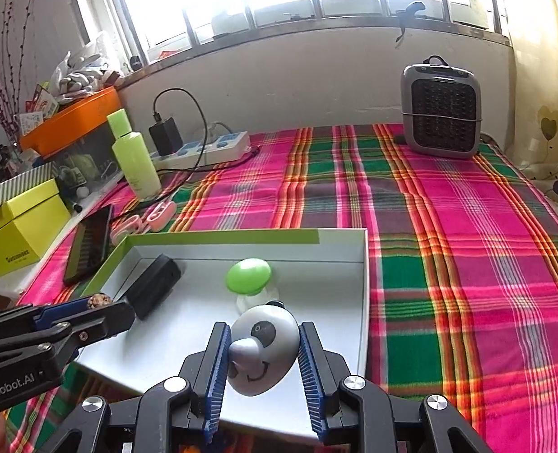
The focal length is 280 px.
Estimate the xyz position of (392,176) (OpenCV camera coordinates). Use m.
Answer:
(0.142, -0.065, 0.326)

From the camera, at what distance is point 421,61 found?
449mm

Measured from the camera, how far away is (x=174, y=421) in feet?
0.19

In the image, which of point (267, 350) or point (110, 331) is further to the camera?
point (110, 331)

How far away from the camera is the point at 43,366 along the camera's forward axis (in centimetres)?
7.0

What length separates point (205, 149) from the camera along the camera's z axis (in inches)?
18.16

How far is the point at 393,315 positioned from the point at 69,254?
41.8cm

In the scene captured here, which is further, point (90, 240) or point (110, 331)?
point (90, 240)

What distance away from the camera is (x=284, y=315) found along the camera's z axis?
0.380 feet

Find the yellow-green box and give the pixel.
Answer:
(19, 234)

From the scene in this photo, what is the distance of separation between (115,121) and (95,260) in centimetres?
20.5

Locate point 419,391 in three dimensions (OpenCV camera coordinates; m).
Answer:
(0.087, 0.096, 0.130)

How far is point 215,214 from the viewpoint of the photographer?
1.070ft

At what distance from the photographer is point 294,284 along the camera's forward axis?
21.7cm

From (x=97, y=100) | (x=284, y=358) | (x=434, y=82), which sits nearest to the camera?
(x=284, y=358)

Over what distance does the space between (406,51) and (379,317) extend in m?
0.54

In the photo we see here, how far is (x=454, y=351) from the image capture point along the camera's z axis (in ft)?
0.47

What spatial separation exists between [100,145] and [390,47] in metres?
0.67
